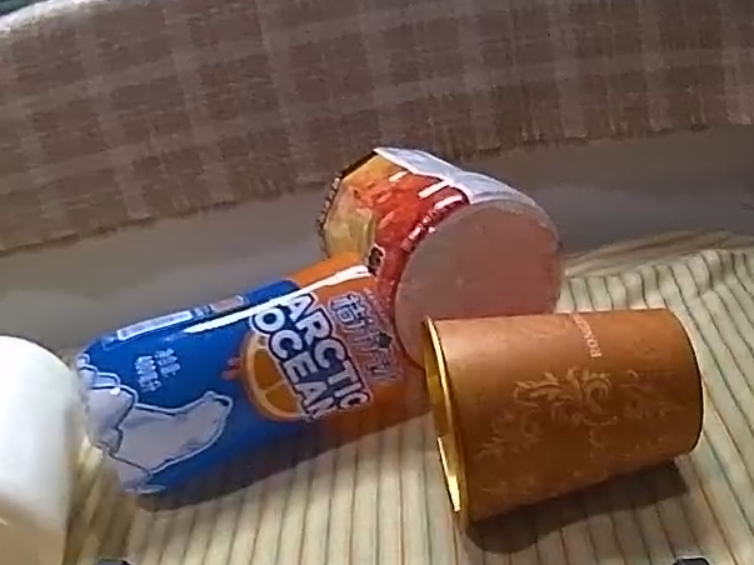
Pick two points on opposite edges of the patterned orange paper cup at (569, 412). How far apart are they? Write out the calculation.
Physical span ≈ 5.6 cm
Edges: (554, 315), (581, 489)
Span in the image = √((581 - 554)² + (489 - 315)²) = 176 px
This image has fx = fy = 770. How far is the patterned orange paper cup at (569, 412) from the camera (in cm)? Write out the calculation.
Distance = focal length × physical span / span in the image = 770 × 5.6 / 176 = 24.5 cm
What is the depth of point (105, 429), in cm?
26.4
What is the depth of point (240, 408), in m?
0.281
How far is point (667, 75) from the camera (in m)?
0.375
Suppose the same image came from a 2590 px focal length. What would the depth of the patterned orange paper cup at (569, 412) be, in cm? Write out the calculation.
Distance = focal length × physical span / span in the image = 2590 × 5.6 / 176 = 82.4 cm
